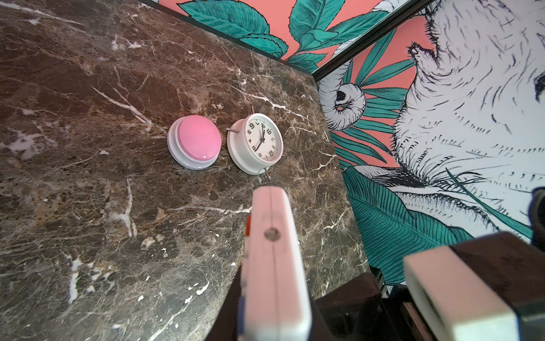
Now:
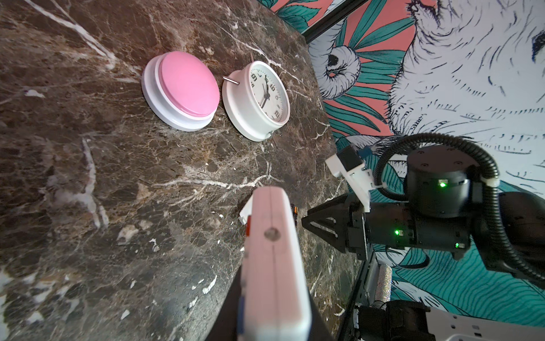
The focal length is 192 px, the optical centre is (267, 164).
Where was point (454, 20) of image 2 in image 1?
[453, 61]
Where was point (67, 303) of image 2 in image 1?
[108, 283]
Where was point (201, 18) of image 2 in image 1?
[216, 82]
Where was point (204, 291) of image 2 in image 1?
[198, 292]
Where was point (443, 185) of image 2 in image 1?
moved
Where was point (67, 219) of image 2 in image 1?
[113, 230]
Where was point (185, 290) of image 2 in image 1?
[183, 289]
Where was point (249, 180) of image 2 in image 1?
[244, 207]
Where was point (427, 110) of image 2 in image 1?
[432, 145]
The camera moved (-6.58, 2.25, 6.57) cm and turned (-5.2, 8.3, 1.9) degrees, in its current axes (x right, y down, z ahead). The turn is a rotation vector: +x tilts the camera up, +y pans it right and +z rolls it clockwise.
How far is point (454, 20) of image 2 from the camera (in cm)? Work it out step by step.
Same point in image 1: (453, 61)
Lens distortion: small, but non-square pixels can throw off triangulation
Estimated depth ≈ 49.1 cm
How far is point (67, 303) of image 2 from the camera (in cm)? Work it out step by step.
Same point in image 1: (108, 283)
Lens distortion: small, but non-square pixels can throw off triangulation
Estimated depth ≈ 13.5 cm
